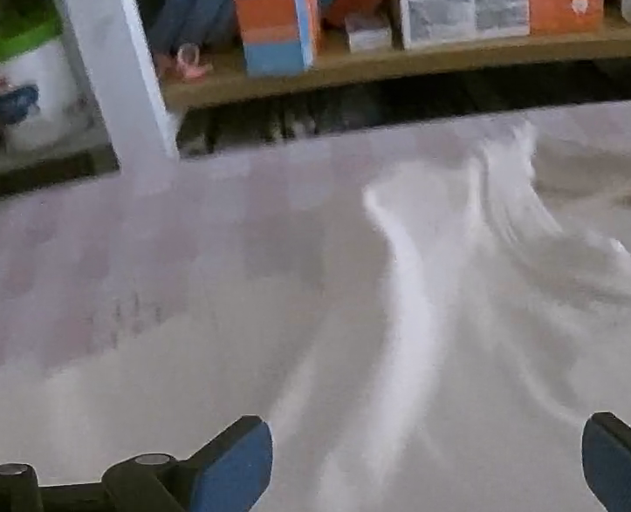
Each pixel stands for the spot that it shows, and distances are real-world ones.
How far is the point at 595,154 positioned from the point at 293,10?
20.1 centimetres

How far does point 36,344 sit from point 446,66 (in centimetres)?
30.2

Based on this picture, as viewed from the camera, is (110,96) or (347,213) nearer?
(347,213)

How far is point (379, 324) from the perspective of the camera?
0.27 metres

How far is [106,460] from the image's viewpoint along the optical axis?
24.1cm

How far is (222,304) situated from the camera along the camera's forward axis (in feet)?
0.99

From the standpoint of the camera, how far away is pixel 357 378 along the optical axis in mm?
248

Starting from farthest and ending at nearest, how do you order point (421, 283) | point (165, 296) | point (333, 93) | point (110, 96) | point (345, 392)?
point (333, 93), point (110, 96), point (165, 296), point (421, 283), point (345, 392)

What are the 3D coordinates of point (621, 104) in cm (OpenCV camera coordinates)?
(20.0, -10.3, 39.2)

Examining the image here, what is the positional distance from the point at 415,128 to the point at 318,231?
117 millimetres

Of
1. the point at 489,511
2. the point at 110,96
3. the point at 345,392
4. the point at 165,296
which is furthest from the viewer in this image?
the point at 110,96

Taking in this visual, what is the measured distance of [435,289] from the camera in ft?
0.91

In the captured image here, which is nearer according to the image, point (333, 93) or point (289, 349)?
point (289, 349)

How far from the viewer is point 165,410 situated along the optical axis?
256 millimetres

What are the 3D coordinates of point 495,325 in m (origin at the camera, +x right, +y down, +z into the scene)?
(0.072, 0.028, 0.255)

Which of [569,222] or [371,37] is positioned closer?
[569,222]

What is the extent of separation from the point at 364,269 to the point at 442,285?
0.04 metres

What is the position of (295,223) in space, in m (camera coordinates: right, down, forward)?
(-0.011, -0.017, 0.342)

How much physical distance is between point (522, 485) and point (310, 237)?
172 millimetres

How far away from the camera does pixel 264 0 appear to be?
0.38m

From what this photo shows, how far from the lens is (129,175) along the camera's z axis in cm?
43.0

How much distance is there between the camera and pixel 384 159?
0.38m

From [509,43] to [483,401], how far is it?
273 mm
